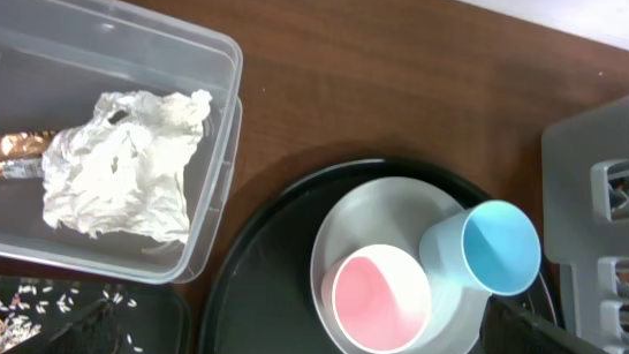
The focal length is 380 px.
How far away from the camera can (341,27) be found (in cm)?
43.7

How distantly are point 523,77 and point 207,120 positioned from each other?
0.399m

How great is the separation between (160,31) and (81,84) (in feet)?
0.394

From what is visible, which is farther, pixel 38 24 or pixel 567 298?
pixel 567 298

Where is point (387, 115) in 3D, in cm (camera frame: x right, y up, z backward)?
(8.1, 6.8, -42.3)

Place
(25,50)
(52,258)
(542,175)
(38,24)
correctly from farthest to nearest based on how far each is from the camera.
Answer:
(542,175) → (25,50) → (38,24) → (52,258)

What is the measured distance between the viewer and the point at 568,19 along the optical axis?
1.668 feet

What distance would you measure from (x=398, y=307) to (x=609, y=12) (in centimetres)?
48.6

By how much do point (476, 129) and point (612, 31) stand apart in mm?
268

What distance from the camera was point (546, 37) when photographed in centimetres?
51.4

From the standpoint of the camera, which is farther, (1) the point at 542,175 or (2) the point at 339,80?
(1) the point at 542,175

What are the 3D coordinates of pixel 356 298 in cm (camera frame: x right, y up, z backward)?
(3.3, -9.5, -29.3)

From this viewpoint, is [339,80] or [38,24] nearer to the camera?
[38,24]

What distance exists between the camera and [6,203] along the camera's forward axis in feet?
0.994

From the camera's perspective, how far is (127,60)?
344 mm

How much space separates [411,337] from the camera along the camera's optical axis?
271 millimetres

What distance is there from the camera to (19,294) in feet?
0.950

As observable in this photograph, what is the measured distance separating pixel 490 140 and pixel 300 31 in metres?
0.256

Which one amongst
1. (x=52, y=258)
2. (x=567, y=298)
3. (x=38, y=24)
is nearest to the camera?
(x=52, y=258)

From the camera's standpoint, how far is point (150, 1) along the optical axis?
0.388 metres

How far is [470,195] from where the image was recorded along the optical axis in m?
0.398

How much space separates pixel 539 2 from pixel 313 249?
0.429 m

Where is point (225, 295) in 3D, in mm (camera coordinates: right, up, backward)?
(-80, -106, -328)
